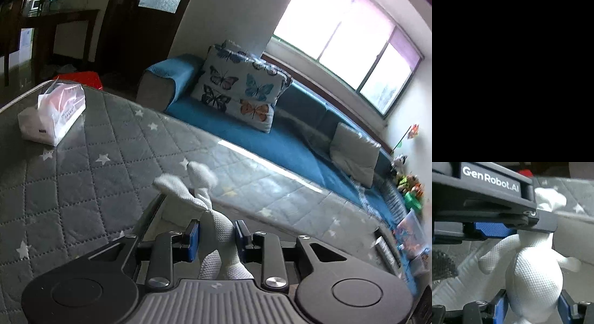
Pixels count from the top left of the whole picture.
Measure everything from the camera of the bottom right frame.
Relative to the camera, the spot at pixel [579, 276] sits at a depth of 217 mm.
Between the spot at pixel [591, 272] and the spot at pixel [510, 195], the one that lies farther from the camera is the spot at pixel [591, 272].
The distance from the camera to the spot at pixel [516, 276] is 121 mm.
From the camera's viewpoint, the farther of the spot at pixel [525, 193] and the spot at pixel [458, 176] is the spot at pixel [525, 193].
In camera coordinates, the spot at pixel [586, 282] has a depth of 208 mm.
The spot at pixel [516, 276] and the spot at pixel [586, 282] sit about 121 mm from each other.
